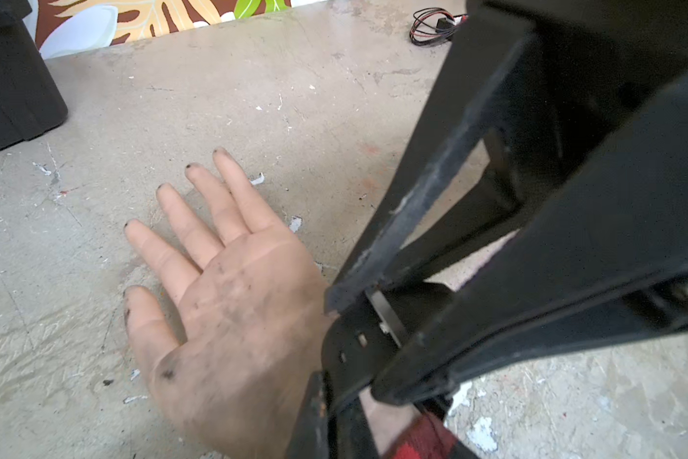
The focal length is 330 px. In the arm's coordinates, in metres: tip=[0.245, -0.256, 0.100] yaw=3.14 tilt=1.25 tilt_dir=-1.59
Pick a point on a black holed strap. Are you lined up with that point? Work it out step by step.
Black holed strap: at (355, 344)
Going straight down, the gripper lands at: (333, 391)
Error right in the image ≈ 0.005 m
Error up in the image ≈ 0.006 m
Image right, in the arm's axes = (cos(yaw), sin(yaw)) = (cos(3.14), sin(3.14)) = (-1.000, 0.002)
Image up, in the arm's axes = (-sin(yaw), cos(yaw)) = (-0.002, -1.000)
Move = error right × image right + error up × image up = 0.005 × (-1.000, 0.002) + 0.006 × (-0.002, -1.000) = (-0.005, -0.006) m
New position = tip + move = (0.245, -0.256) + (-0.005, -0.006) = (0.240, -0.262) m
Length of the move = √((-0.005)² + (-0.006)²) = 0.008 m
Lined up (within 0.02 m)? 0.008 < 0.02, so yes
